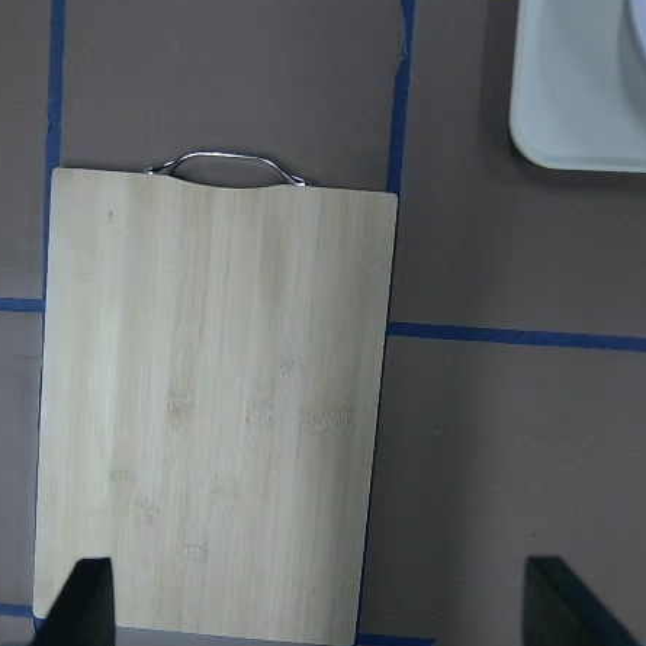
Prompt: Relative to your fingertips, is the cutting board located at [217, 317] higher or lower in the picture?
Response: In the picture, the cutting board located at [217, 317] appears higher than the fingertips.

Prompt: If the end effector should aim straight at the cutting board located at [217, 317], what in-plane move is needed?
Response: You point straight at the cutting board located at [217, 317] after moving 4.6 cm to the left and 3.3 cm up.

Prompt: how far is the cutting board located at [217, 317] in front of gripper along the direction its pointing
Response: For the fingertips to be even with the cutting board located at [217, 317], the arm must advance 32.6 cm.

